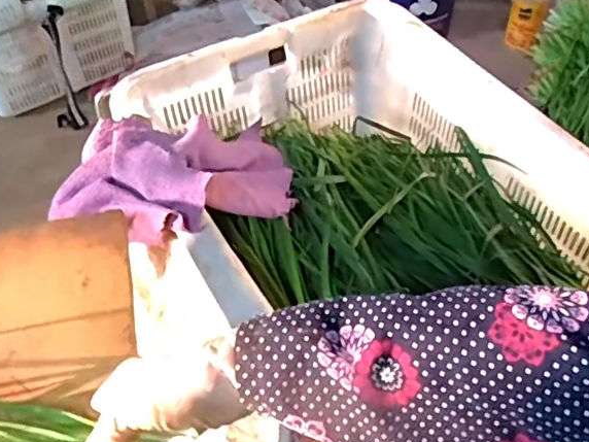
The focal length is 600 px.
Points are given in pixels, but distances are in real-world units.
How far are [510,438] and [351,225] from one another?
47.9 centimetres

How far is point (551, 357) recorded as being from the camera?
307 millimetres

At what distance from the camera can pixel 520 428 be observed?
0.33 meters

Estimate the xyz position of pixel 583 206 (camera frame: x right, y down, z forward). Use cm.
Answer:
(37.2, -1.8, 74.2)

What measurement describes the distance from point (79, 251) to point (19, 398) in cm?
13.8

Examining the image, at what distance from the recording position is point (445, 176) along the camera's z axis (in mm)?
892

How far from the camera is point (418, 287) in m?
0.76

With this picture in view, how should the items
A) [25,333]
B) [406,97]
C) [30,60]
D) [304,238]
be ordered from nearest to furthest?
[25,333]
[304,238]
[406,97]
[30,60]

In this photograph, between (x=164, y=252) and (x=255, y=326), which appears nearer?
(x=255, y=326)

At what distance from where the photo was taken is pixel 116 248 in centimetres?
56.0

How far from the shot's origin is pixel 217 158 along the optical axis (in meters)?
0.75

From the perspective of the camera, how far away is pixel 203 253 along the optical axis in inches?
24.63

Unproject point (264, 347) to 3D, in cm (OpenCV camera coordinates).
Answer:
(-1.7, 7.6, 36.5)

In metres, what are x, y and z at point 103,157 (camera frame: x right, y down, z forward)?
(-0.218, -0.074, 0.705)

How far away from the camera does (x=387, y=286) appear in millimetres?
755

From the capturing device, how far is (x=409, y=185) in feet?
2.77

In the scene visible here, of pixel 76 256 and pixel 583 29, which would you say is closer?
pixel 76 256

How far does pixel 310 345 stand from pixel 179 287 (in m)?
0.40

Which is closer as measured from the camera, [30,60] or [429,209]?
[429,209]

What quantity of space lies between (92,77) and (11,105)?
20.9cm

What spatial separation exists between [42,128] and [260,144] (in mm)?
943

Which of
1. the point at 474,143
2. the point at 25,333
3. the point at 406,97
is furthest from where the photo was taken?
the point at 406,97

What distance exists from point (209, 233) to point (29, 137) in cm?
111.7
